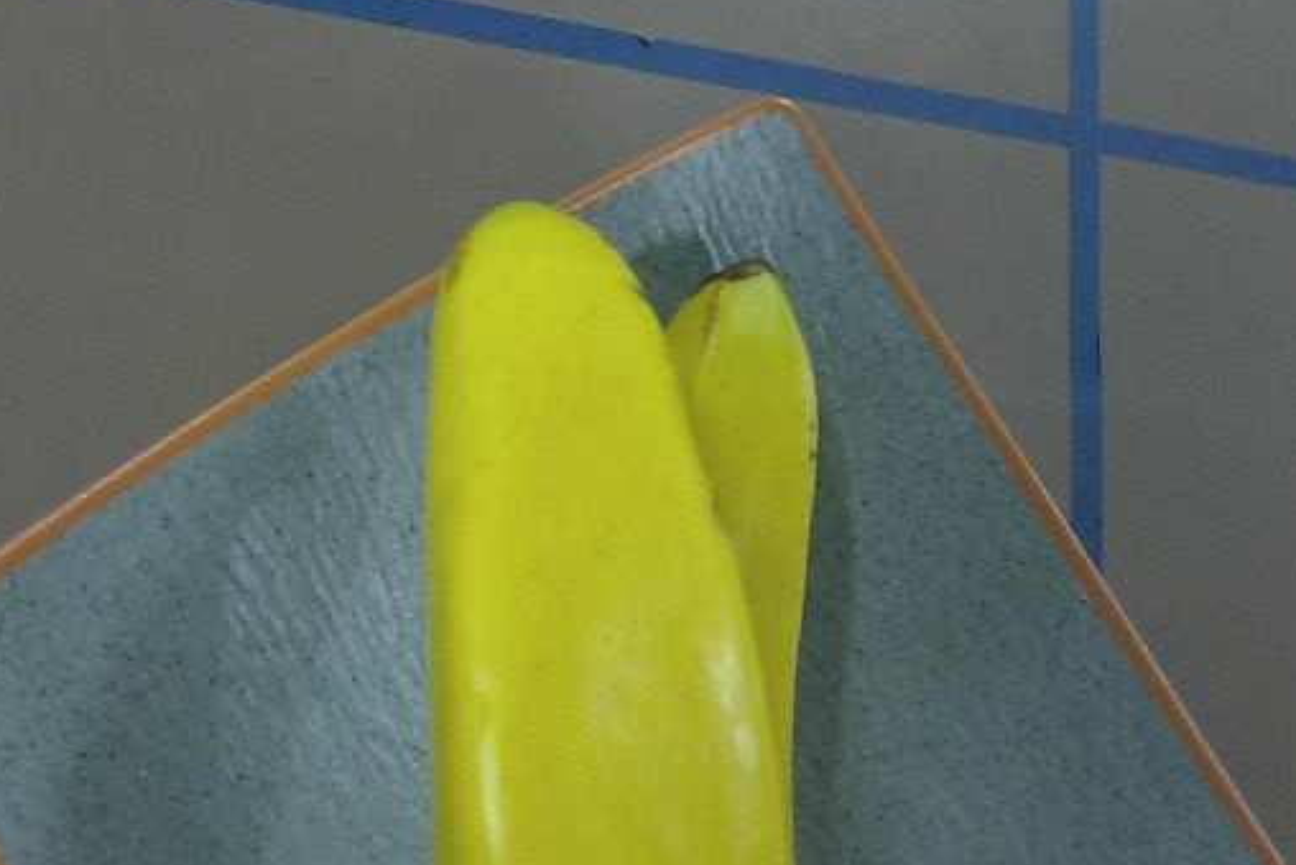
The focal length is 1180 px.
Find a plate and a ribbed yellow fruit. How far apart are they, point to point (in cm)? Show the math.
Plate: at (162, 713), depth: about 22.0 cm
Ribbed yellow fruit: at (608, 794), depth: about 14.0 cm
Gap in the image plane: about 7.8 cm
Depth gap = 22.0 - 14.0 = 8.0 cm
Straight-line distance = sqrt(gap in the image plane^2 + depth gap^2) = sqrt(7.8^2 + 8.0^2) = 11.2 cm
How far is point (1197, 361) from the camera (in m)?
0.347
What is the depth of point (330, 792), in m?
0.228
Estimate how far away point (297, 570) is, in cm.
23.1
